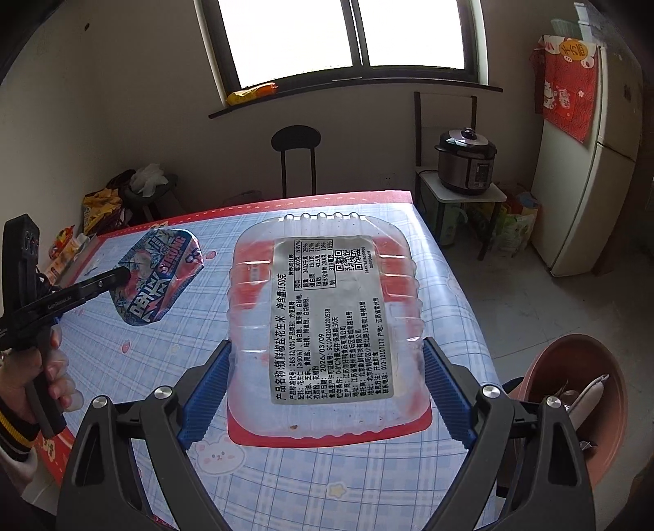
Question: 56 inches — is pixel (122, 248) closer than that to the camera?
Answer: yes

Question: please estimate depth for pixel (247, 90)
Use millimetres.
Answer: Approximately 991 millimetres.

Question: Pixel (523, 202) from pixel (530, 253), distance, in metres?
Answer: It's about 0.339 metres.

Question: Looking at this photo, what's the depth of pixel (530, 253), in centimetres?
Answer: The depth is 119.8 centimetres.

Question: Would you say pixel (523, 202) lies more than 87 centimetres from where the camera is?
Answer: yes

